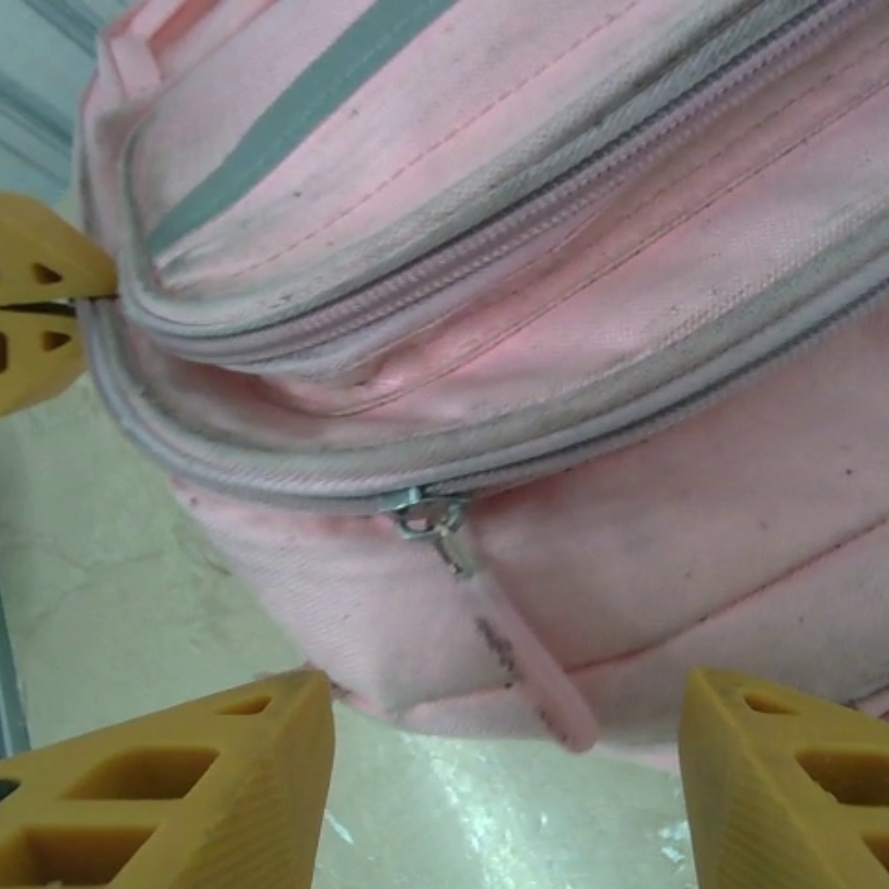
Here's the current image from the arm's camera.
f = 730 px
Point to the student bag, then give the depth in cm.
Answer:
column 693, row 371, 9.8 cm
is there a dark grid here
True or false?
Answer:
false
